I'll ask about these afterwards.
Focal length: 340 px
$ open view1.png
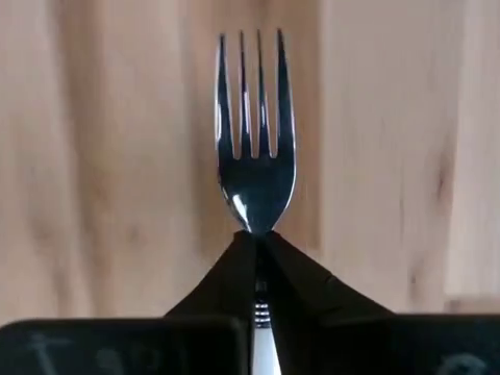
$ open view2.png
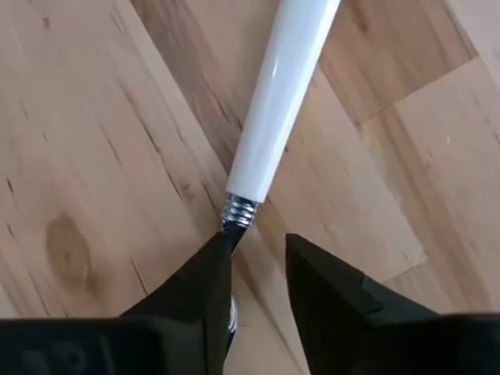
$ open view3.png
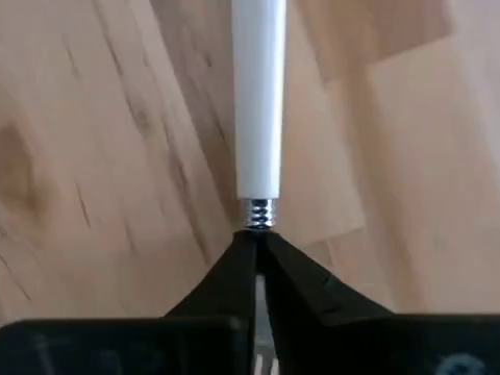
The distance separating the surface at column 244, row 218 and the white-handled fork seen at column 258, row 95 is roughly 38 mm.
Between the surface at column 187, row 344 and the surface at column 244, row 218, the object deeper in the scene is the surface at column 244, row 218.
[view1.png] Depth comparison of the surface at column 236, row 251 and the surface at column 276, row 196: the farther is the surface at column 276, row 196.
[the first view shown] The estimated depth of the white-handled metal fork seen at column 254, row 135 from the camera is 109 mm.
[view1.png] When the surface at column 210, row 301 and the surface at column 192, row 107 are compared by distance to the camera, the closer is the surface at column 210, row 301.
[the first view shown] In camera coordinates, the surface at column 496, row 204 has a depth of 116 mm.
